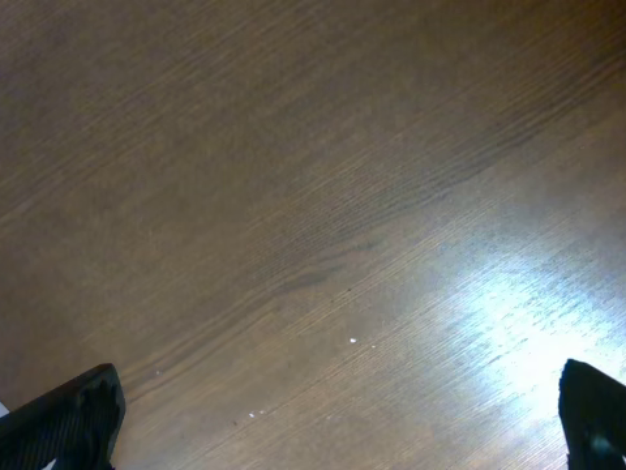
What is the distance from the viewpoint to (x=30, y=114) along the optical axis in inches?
12.61

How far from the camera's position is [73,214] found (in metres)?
0.331

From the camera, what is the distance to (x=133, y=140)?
1.073 ft

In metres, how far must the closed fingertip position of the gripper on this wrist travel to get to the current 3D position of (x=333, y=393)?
0.289

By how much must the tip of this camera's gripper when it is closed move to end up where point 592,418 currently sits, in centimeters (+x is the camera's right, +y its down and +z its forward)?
(5.1, 0.1, -1.6)

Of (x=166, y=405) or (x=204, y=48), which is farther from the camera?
(x=166, y=405)

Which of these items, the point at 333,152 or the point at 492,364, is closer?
the point at 333,152

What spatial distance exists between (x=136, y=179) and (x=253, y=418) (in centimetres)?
22.0

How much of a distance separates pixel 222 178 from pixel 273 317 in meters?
0.121

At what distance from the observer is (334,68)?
32.9 centimetres

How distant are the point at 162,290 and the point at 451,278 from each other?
240mm

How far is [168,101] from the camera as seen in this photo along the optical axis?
0.325m

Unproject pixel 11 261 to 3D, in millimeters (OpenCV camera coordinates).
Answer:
(-234, 21, 333)

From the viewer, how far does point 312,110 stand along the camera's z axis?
0.332 metres

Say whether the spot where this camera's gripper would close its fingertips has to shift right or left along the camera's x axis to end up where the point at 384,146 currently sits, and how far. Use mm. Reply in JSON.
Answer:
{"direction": "right", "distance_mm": 55}

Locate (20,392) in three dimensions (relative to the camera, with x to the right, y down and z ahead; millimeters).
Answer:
(-236, 127, 347)

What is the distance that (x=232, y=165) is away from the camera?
0.334m

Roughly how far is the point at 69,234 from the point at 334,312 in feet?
0.716

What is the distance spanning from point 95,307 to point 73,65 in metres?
0.185

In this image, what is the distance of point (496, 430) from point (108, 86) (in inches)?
17.17

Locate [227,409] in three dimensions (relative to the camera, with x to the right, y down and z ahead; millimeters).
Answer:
(-72, 147, 360)

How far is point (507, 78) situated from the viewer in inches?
13.32

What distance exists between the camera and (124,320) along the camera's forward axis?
0.344 metres

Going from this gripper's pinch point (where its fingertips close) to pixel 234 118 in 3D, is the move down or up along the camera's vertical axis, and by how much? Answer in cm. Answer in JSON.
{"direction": "up", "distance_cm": 12.5}
